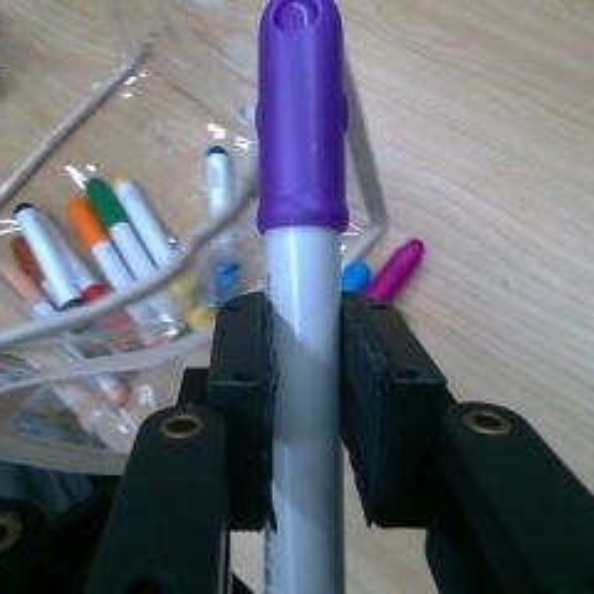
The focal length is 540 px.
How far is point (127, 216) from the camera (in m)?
0.362
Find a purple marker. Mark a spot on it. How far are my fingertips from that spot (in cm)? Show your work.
Where the fingertips would meet: pixel (298, 328), depth: about 11.2 cm
Purple marker: pixel (303, 112), depth: about 10.7 cm
Forward = object depth - fingertip depth = 10.7 - 11.2 = -0.5 cm
Right of the fingertips: about 0.1 cm
Down from the fingertips: about -4.3 cm
Total distance = sqrt(forward^2 + right^2 + down^2) = sqrt((-0.5)^2 + 0.1^2 + (-4.3)^2) = 4.3 cm
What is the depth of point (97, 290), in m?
0.343
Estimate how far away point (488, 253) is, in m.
0.317
